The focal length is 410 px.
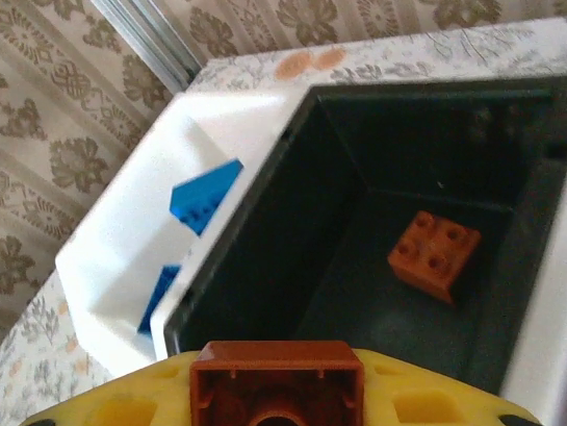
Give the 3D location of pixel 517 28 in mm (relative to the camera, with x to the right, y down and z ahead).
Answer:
(156, -123, 275)

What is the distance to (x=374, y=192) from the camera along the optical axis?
25.1 centimetres

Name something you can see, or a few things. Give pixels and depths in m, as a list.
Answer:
- orange-brown lego (278, 370): 0.078 m
- white container (132, 249): 0.274 m
- black container (247, 214): 0.181 m

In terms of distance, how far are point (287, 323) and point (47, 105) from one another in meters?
0.39

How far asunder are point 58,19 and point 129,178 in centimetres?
29.1

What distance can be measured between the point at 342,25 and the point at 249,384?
0.37m

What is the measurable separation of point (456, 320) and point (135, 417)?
157 mm

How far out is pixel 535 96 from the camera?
0.475 feet

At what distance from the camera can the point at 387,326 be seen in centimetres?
20.1

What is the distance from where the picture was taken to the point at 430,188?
0.734ft

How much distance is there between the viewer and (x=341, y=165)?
227 mm

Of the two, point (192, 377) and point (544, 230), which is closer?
point (192, 377)

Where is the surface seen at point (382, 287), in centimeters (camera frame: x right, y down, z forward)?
(5.2, 3.9, 21.4)

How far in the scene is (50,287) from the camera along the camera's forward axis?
0.38 metres

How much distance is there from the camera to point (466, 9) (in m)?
0.31

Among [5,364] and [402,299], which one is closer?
[402,299]

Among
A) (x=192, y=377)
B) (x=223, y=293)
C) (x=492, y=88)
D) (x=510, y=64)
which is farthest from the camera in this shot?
(x=510, y=64)

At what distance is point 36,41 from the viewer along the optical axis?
42.2cm
